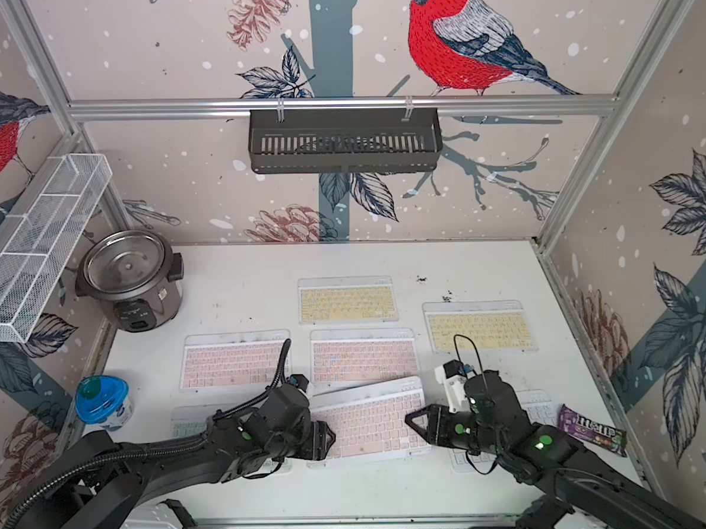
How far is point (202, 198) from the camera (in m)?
1.161
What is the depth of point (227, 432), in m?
0.632
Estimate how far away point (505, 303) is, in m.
1.085
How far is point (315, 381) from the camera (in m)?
0.957
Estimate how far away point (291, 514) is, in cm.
79.0
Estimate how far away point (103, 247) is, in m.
0.999
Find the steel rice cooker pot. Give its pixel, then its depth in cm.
(141, 285), 91.8 cm
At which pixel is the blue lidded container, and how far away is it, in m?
(100, 399), 0.839 m
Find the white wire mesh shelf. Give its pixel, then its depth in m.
(71, 185), 0.926 m
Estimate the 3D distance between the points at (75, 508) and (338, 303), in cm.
73.3
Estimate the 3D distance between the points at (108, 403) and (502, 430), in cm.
69.0
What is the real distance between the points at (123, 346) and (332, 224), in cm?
63.1
